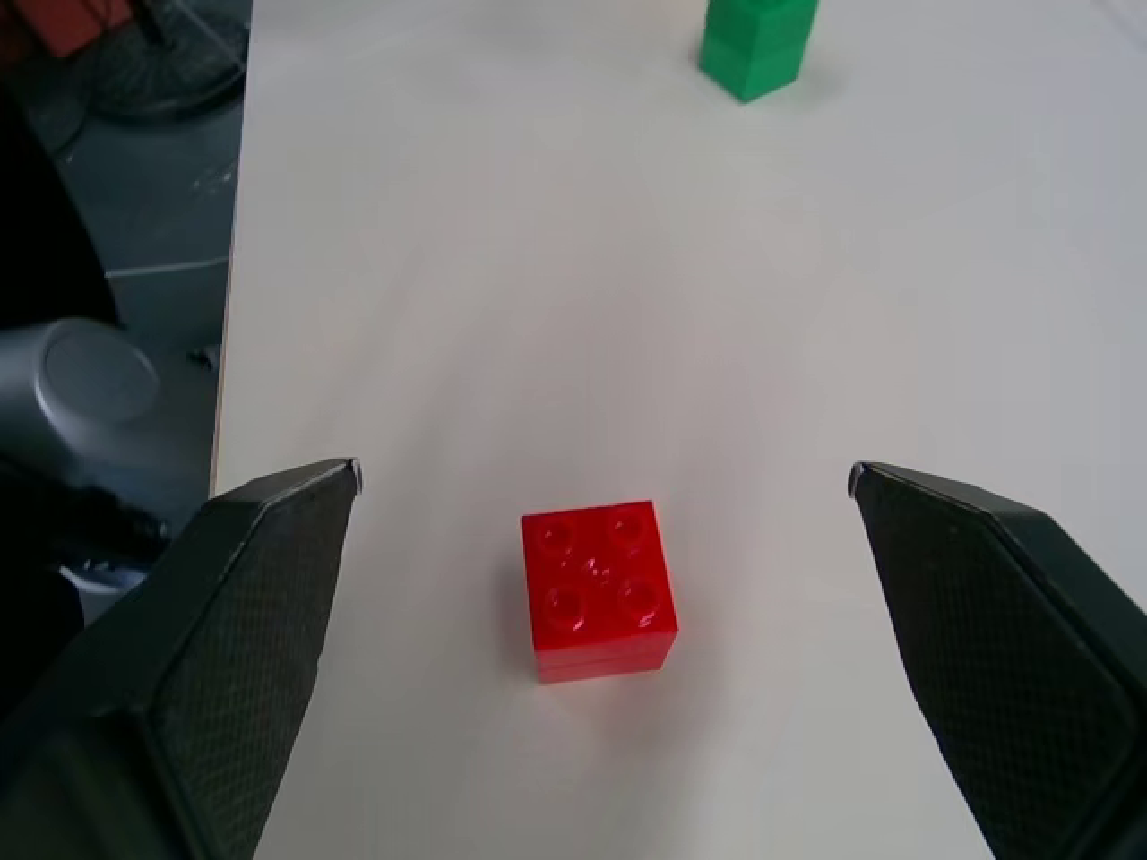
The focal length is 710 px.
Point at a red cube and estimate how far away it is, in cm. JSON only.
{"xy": [603, 619], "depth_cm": 14.7}
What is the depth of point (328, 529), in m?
0.091
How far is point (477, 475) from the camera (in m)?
0.203
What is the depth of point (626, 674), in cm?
17.2
